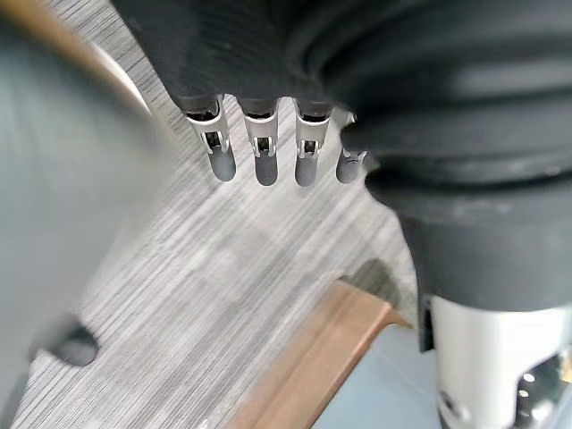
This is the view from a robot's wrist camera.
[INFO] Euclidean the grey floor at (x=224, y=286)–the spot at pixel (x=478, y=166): 622 mm
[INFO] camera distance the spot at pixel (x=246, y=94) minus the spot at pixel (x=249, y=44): 25 mm
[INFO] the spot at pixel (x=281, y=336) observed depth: 684 mm
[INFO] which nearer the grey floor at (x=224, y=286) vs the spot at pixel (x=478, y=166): the spot at pixel (x=478, y=166)
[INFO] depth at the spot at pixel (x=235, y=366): 648 mm
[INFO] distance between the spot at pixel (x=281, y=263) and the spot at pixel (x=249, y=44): 627 mm
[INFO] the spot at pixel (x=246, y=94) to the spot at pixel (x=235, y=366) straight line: 691 mm
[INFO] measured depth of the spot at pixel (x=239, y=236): 620 mm
